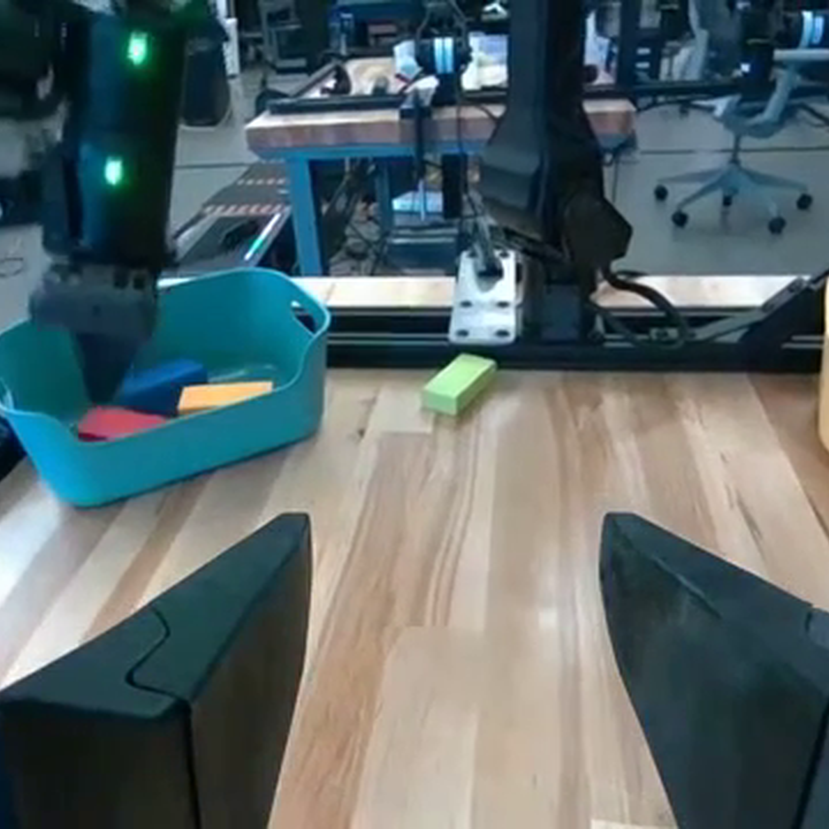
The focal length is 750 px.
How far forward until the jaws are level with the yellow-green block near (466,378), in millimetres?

Approximately 412 mm.

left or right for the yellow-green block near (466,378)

right

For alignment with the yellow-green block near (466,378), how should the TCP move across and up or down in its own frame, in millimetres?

Right: 38 mm / down: 97 mm.

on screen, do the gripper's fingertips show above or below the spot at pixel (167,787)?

Above.

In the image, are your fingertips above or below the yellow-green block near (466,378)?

Below.

